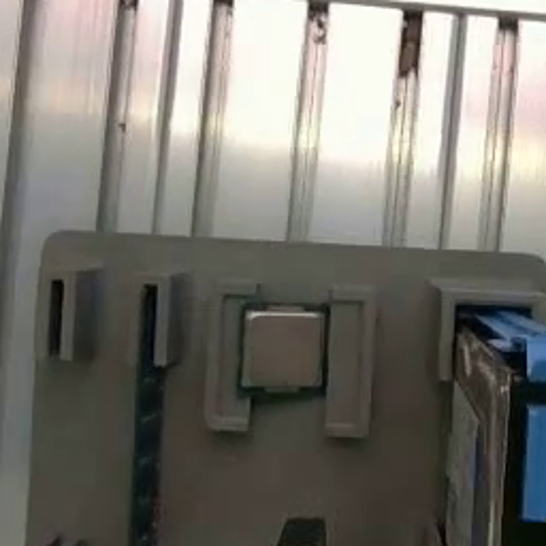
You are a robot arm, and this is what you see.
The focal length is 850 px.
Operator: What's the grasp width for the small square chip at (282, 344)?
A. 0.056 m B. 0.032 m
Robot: B
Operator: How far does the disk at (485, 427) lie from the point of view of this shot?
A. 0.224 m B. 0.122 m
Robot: A
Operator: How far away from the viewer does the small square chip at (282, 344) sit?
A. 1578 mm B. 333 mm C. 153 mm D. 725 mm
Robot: B
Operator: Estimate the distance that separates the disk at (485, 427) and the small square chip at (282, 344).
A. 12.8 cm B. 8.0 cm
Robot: A
